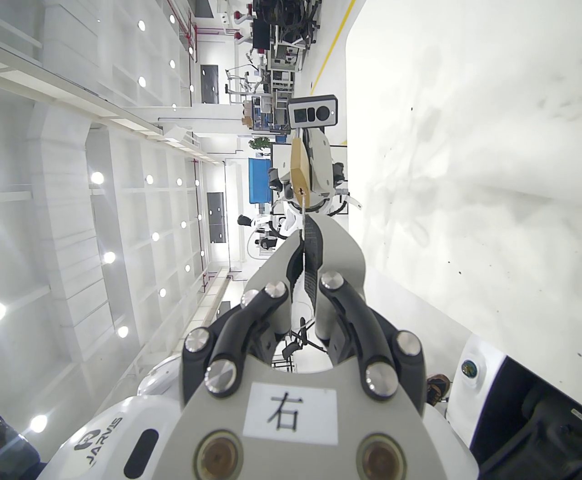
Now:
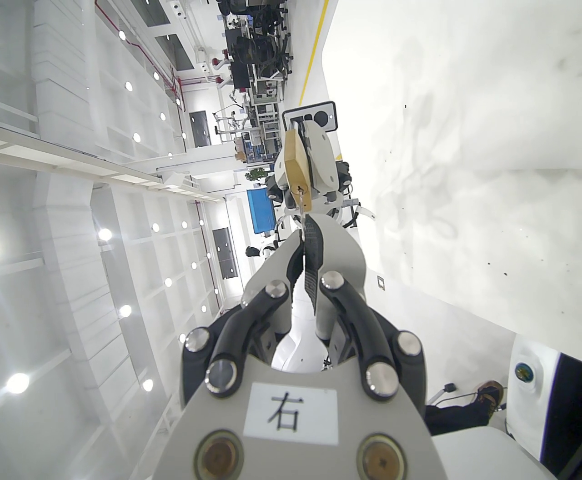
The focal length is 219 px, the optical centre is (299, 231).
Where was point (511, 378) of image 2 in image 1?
[457, 372]
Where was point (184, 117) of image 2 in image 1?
[195, 69]
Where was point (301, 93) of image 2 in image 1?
[321, 67]
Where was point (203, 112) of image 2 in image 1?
[216, 66]
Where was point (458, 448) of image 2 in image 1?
hidden
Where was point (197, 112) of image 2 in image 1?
[209, 65]
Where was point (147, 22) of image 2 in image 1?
out of view
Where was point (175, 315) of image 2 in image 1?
[158, 270]
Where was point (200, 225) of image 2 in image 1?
[195, 185]
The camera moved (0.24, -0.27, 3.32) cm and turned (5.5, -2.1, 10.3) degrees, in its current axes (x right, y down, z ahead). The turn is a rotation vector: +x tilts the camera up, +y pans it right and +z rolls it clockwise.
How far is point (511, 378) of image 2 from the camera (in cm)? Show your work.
Match in image 1: (457, 372)
Lens distortion: too large to triangulate
Depth ≈ 54.9 cm
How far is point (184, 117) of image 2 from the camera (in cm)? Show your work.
Match in image 1: (195, 69)
Lens distortion: too large to triangulate
Depth ≈ 609.2 cm
